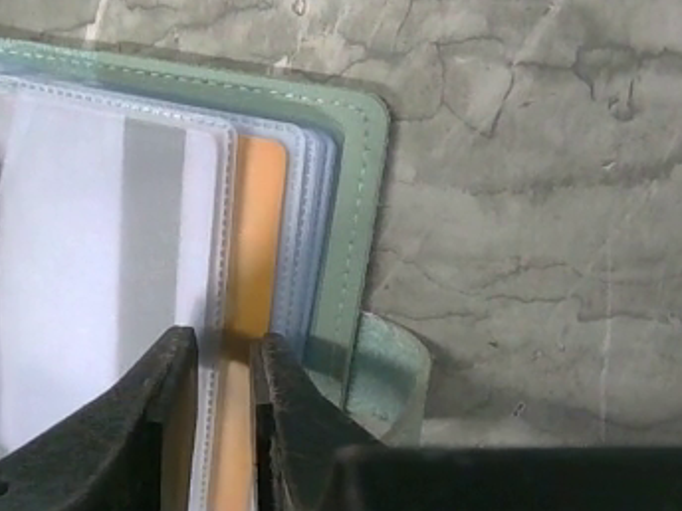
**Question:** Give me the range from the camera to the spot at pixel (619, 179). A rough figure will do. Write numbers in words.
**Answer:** five inches

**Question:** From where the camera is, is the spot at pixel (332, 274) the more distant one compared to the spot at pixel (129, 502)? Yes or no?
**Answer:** yes

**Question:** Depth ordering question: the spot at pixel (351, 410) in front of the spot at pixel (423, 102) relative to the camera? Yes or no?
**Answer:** no

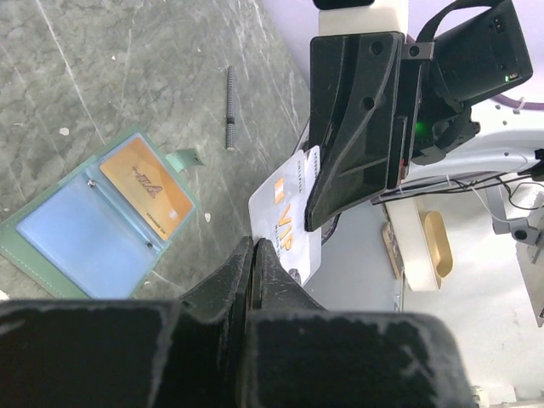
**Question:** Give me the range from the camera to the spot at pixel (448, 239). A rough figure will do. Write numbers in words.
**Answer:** forty inches

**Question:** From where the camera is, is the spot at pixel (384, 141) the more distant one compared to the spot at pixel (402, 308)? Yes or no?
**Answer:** no

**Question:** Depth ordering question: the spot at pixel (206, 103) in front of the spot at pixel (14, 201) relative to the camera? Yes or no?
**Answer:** no

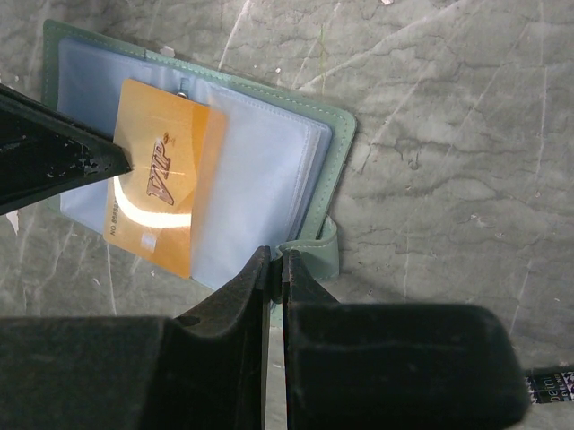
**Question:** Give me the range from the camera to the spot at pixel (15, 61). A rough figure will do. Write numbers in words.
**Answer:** eight inches

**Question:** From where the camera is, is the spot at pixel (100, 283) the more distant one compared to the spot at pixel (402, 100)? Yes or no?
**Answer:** yes

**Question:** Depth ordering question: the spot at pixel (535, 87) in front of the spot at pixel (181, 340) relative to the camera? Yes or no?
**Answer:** no

